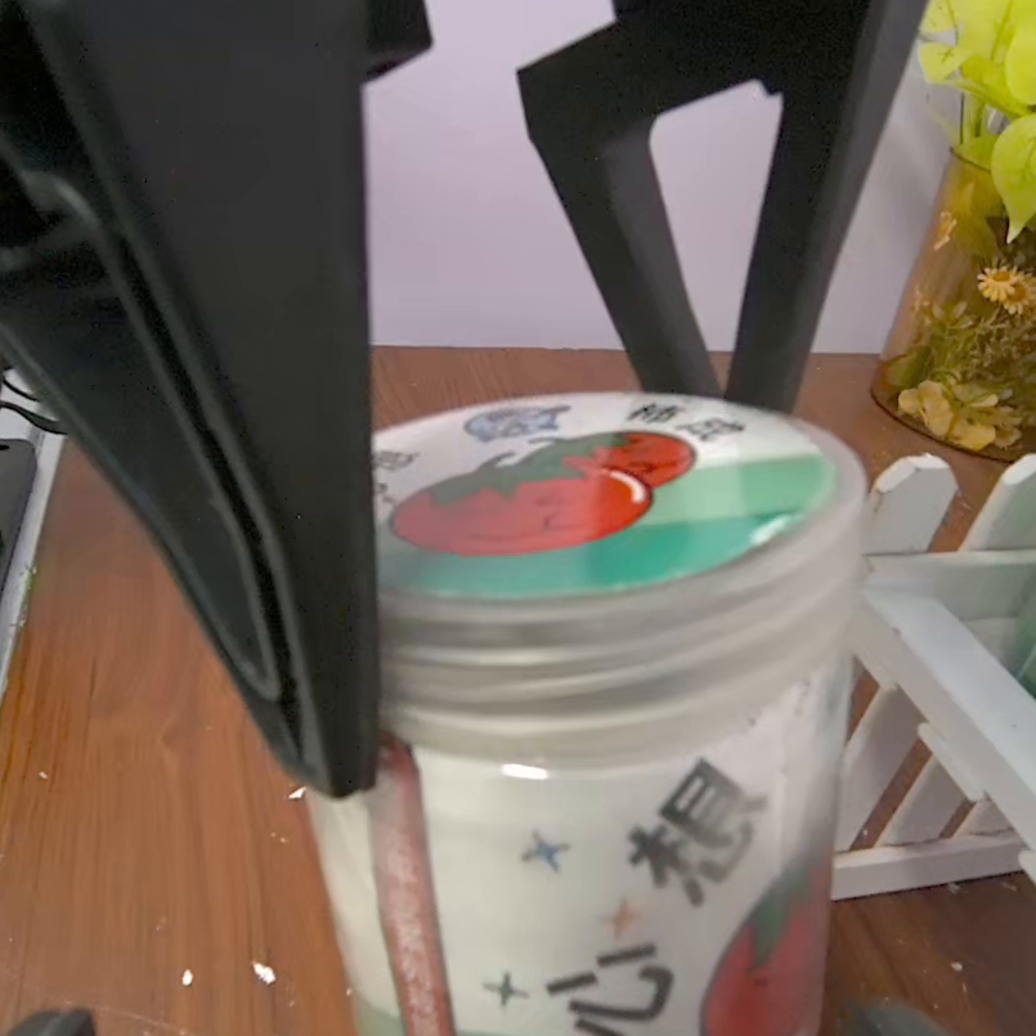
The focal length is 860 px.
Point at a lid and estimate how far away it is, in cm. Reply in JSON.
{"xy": [617, 541], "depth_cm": 10.0}
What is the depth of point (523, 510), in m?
0.111
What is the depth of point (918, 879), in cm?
32.3
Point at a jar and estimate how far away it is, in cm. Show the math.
Pixel: (582, 851)
Opposite edges: (380, 765), (834, 808)
Apparent size = sqrt((834 - 380)^2 + (808 - 765)^2) = 456 px
Actual size ≈ 5.7 cm
Depth = focal length * actual size / apparent size = 860 * 5.7 / 456 = 10.8 cm
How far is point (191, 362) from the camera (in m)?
0.075
